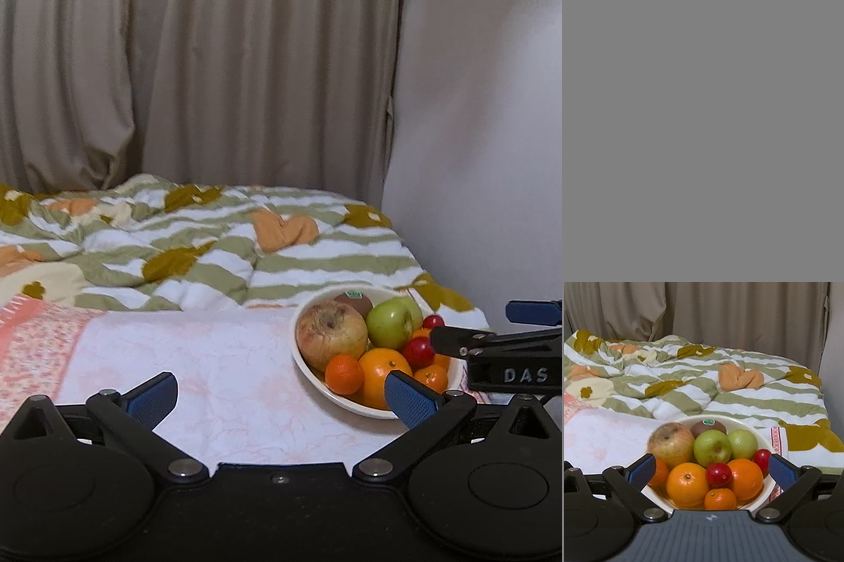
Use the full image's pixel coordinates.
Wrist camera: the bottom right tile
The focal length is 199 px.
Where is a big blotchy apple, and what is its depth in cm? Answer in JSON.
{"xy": [671, 444], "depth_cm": 25.7}
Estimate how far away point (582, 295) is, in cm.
120.5
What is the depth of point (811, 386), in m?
0.86
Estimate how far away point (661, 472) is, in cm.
23.4
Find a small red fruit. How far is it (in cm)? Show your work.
Location: (718, 473)
Endpoints: (706, 477), (732, 473)
Apparent size = √((732 - 706)² + (477 - 473)²) = 26 px
Actual size ≈ 3.1 cm
Depth = focal length × actual size / apparent size = 199 × 3.1 / 26 = 23.7 cm
